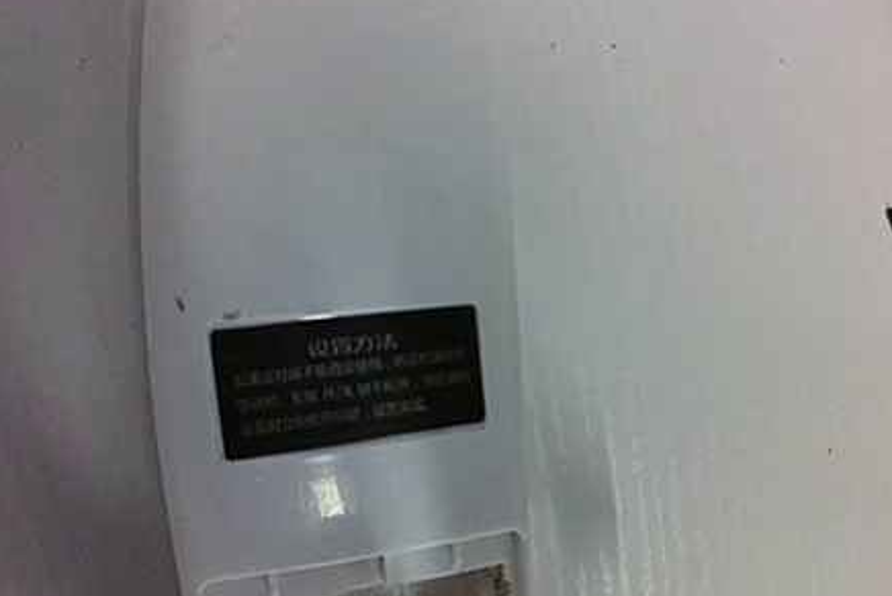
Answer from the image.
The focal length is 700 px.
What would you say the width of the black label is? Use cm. approx. 1.7 cm
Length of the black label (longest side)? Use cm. approx. 3.7 cm
